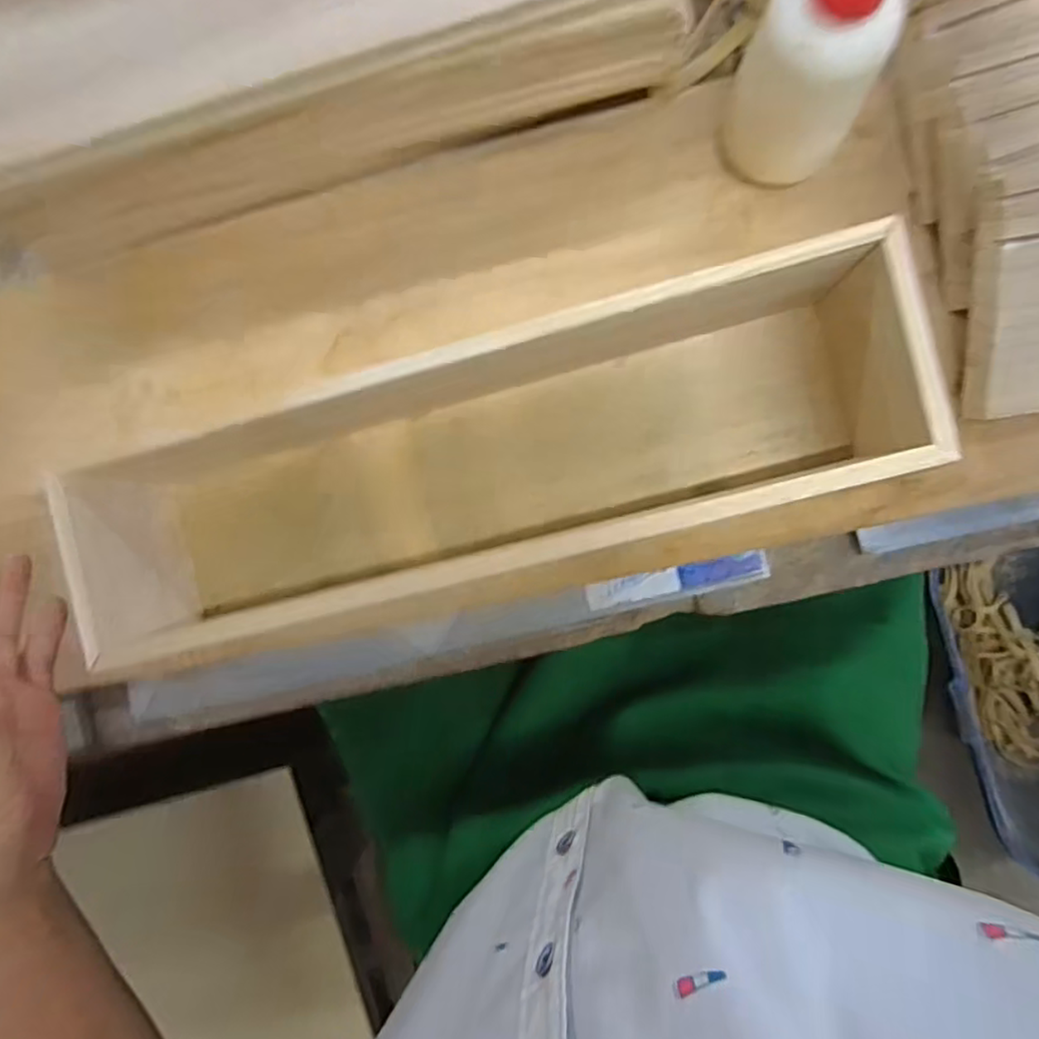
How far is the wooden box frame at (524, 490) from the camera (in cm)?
32.5
